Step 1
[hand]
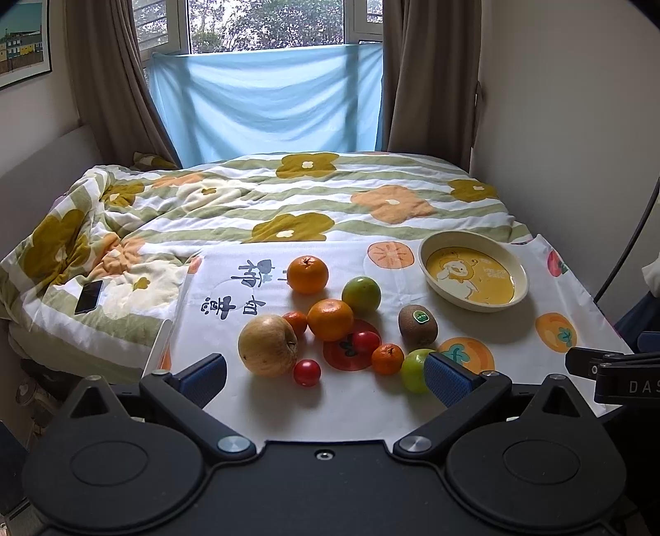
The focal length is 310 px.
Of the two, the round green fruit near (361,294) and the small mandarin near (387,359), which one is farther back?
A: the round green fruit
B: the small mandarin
A

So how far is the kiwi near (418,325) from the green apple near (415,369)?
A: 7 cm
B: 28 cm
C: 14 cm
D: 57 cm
A

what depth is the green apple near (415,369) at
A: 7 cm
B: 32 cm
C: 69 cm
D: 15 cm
B

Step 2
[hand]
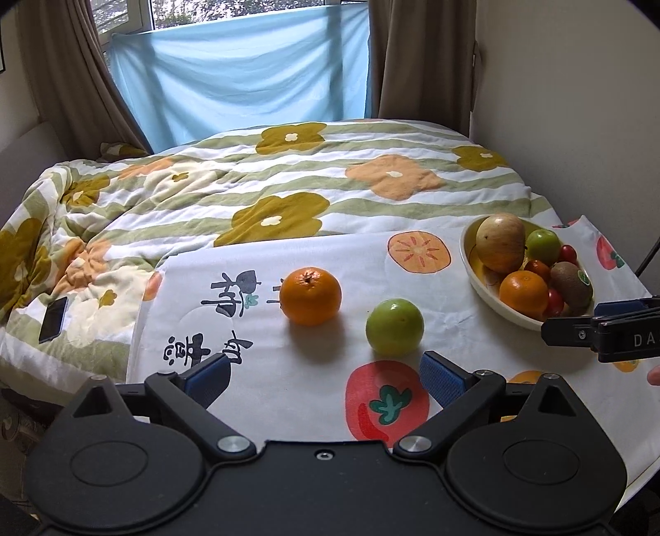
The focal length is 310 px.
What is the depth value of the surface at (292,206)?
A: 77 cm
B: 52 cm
A

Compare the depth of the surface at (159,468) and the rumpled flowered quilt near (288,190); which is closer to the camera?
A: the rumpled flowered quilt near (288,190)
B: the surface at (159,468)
B

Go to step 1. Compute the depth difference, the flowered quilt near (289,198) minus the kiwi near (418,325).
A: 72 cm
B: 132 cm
A

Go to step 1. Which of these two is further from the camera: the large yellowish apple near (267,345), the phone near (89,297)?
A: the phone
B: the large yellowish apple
A

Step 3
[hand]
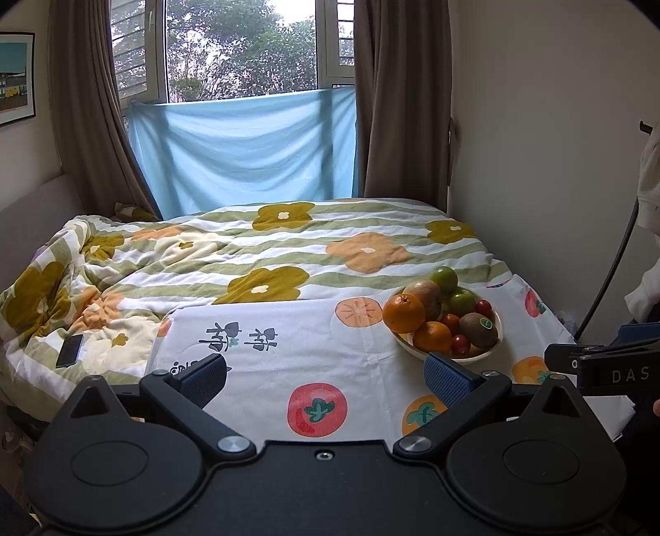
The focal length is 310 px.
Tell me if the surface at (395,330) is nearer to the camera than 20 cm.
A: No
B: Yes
A

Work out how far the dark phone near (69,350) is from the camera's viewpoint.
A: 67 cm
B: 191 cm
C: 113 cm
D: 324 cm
A

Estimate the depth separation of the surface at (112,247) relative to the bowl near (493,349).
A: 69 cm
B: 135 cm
A

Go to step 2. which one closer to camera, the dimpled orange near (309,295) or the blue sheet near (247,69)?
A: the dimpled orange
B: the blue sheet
A

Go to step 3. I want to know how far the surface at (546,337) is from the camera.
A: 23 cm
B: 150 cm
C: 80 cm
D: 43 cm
D

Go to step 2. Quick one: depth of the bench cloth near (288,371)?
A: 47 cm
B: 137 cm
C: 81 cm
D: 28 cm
D

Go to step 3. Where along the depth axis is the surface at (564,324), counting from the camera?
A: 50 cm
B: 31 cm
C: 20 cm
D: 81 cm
D

